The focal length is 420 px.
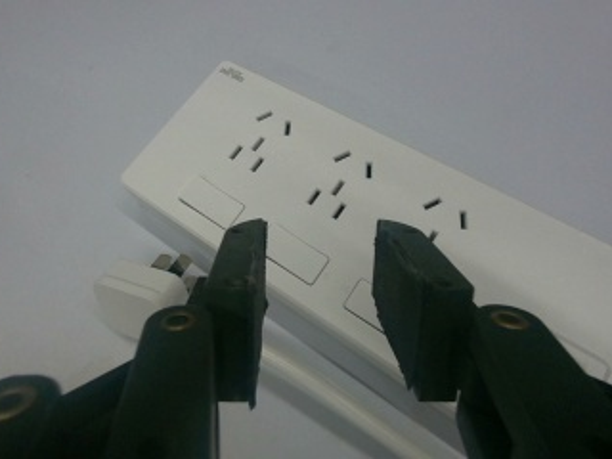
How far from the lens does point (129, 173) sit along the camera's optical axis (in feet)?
0.643

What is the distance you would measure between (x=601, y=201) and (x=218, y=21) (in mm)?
235

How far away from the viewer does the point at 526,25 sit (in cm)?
23.6

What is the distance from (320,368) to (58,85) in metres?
0.237

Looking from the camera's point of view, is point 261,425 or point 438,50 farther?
point 438,50

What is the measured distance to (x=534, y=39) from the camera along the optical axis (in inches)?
9.15

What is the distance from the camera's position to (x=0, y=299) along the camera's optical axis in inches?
8.00

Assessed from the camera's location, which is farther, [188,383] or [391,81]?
[391,81]

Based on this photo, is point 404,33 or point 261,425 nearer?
point 261,425

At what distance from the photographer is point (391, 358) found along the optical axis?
0.152m

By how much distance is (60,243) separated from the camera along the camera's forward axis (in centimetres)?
21.2

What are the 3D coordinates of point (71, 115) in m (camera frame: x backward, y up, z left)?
(-0.245, 0.070, 0.143)

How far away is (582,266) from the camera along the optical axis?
0.158 metres

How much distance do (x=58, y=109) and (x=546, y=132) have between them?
27.5 cm

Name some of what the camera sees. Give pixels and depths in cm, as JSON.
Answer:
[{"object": "white power strip", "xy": [473, 259], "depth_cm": 16.3}]

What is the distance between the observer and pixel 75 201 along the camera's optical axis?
0.221 meters

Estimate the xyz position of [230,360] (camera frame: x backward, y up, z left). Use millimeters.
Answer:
(-76, -24, 14)

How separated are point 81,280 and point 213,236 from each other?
8.0cm
